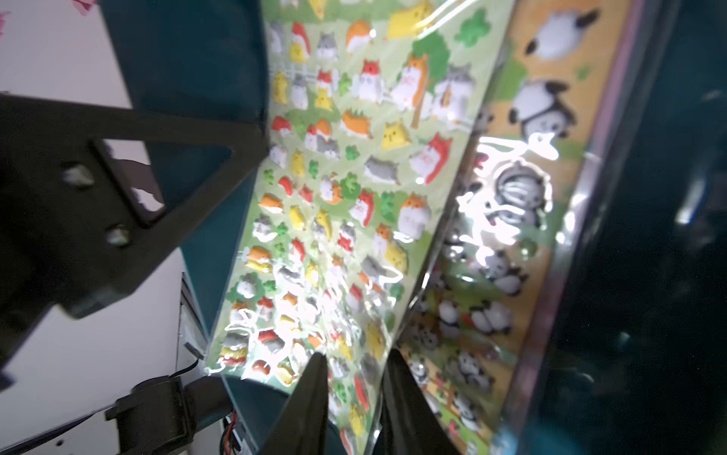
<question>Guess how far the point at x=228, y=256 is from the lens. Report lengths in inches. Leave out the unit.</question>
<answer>5.4</answer>
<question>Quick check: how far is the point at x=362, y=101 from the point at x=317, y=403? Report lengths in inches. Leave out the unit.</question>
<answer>3.6</answer>
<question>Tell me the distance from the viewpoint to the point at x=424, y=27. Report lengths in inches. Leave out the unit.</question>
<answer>2.8</answer>
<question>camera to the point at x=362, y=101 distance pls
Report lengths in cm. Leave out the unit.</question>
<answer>9.0</answer>
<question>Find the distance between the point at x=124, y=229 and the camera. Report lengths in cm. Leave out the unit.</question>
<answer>9.4</answer>
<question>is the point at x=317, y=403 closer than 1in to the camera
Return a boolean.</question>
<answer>false</answer>
